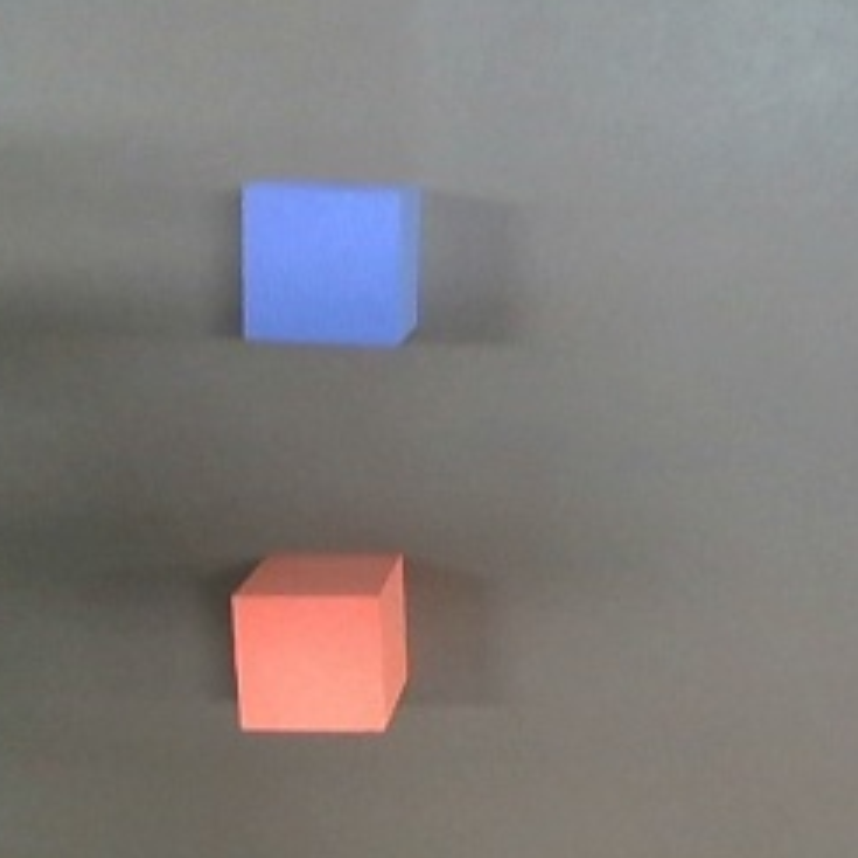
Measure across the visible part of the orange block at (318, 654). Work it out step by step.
True size ≈ 7.7 cm
Opposite edges: (318, 555), (318, 730)
Size in pixels = 730 − 555 = 175 px
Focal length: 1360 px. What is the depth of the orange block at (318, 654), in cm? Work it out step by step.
Distance from the camera = focal length × true size / size in pixels = 1360 × 7.7 / 175 = 59.8 cm
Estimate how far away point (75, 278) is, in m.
0.59
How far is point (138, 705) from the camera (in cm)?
64.0
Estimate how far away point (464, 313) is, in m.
0.59
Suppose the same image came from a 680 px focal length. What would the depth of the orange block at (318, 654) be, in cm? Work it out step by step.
Distance from the camera = focal length × true size / size in pixels = 680 × 7.7 / 175 = 29.9 cm
